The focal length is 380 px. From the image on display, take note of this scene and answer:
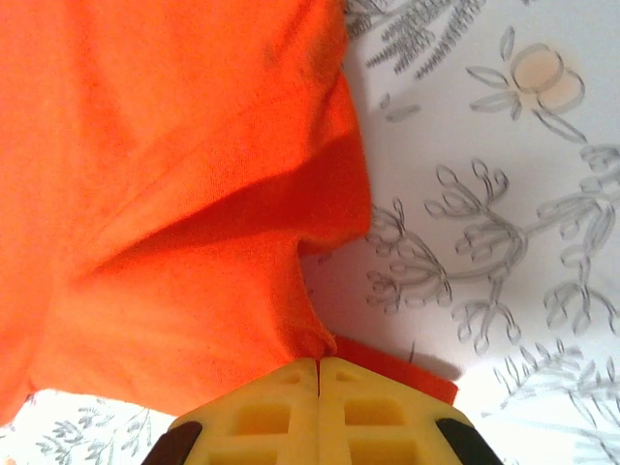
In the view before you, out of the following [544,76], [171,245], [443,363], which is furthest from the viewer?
[171,245]

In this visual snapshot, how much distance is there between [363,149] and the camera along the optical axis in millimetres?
111

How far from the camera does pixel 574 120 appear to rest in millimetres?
90

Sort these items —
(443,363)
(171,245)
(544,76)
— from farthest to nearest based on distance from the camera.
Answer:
(171,245) → (443,363) → (544,76)

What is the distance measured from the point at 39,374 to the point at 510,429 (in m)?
0.20

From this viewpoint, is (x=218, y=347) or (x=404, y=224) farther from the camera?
(x=218, y=347)

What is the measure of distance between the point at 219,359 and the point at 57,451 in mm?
154

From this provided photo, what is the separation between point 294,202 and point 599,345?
91 millimetres

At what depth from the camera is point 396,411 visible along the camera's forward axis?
0.07 meters

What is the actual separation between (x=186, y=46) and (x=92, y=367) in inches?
5.44

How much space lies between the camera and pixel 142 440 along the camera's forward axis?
6.98 inches

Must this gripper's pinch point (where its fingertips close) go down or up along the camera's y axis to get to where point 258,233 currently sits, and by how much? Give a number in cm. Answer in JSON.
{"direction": "up", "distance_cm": 3.5}

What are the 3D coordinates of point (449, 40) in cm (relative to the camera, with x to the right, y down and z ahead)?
(3.5, -5.0, 9.7)

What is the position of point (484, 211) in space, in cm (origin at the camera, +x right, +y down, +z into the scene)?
(4.6, -0.6, 10.1)

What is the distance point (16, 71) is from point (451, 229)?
186mm

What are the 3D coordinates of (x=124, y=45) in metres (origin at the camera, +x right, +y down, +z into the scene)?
(-0.069, -0.068, 0.137)

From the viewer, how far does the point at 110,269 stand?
14.5 centimetres

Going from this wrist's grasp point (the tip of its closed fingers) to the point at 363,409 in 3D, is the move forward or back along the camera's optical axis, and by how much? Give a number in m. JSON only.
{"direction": "back", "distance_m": 0.022}

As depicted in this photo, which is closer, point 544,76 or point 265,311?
point 544,76

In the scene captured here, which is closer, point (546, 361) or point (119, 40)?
point (546, 361)

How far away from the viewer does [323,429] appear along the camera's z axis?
62 millimetres

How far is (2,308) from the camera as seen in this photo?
0.592 ft

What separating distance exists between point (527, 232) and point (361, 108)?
0.184 ft

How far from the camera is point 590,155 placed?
90 mm

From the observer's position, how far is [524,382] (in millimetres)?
105

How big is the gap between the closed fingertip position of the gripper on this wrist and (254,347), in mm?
37

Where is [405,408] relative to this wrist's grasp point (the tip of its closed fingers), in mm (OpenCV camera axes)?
(16, -4, -25)
